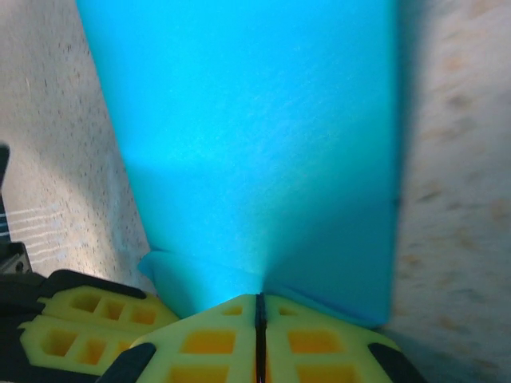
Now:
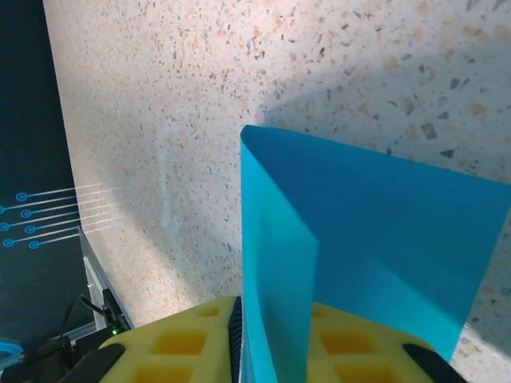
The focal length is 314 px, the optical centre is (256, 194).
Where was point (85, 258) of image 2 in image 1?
hidden
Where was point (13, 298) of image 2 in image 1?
out of view
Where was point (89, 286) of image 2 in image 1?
hidden
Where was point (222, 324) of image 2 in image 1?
on the gripper
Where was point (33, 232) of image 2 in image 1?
out of view
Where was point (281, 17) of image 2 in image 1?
out of view
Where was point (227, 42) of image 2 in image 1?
out of view
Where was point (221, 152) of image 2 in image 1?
hidden
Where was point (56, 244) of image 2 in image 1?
out of view
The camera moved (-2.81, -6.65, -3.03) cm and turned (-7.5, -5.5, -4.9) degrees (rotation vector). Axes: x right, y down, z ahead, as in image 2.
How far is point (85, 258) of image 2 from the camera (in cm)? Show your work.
In image 1: hidden, so can't triangulate
Estimated depth: about 68.9 cm
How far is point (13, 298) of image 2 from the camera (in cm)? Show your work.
In image 1: out of view, so can't triangulate
Estimated depth: about 65.4 cm
